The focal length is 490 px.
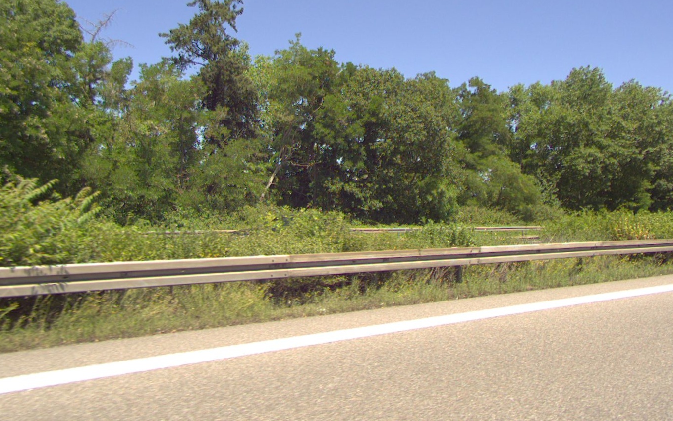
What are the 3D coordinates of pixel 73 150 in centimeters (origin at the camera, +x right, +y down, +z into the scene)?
(-1731, -374, 3039)

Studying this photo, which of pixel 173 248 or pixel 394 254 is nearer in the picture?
pixel 173 248

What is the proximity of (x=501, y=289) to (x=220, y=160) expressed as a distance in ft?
91.1

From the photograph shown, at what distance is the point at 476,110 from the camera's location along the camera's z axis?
177 ft

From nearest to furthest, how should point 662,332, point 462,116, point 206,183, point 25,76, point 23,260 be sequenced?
1. point 23,260
2. point 662,332
3. point 25,76
4. point 206,183
5. point 462,116

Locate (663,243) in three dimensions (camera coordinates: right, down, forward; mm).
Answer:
(8259, 792, 13412)

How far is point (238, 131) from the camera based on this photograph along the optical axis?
40845 millimetres

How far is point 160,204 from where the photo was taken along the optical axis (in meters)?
31.0

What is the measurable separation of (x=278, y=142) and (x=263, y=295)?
3336 centimetres

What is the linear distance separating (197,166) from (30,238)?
33807 millimetres

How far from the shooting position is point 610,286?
30.5ft

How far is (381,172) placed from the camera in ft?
129

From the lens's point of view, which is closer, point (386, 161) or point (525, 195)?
point (386, 161)

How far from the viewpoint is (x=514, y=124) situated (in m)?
73.7

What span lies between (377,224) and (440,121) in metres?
32.6

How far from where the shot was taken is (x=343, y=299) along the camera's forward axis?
22.8 feet

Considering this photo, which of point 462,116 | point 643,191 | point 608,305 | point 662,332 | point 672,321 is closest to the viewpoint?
point 662,332

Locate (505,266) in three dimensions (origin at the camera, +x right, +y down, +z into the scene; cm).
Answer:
(339, 108, 1035)

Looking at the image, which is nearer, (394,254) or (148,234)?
(148,234)

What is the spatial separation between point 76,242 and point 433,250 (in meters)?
5.54

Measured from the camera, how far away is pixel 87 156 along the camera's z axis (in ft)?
92.0

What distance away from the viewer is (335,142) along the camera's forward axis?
40644 mm

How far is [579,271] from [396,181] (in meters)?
35.7
